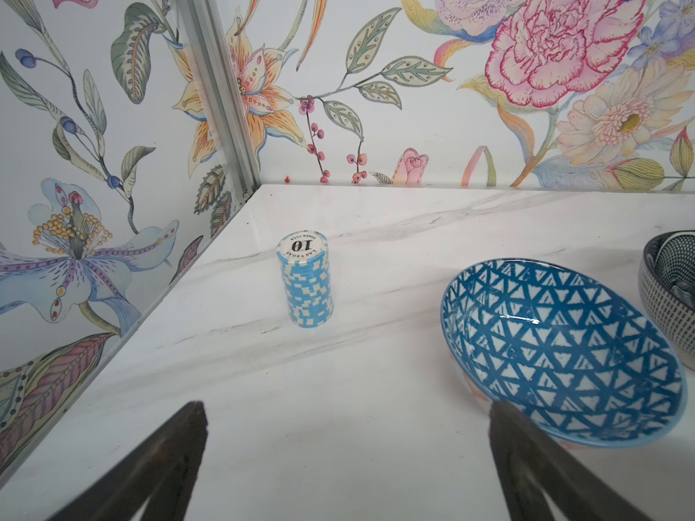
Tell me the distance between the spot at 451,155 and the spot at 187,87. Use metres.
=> Just about 0.382 metres.
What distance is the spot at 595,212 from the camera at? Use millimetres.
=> 349 millimetres, roughly.
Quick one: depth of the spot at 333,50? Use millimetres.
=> It's roughly 389 millimetres from the lens.
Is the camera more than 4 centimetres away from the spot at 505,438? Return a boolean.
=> true
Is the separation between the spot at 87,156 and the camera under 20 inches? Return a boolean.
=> true
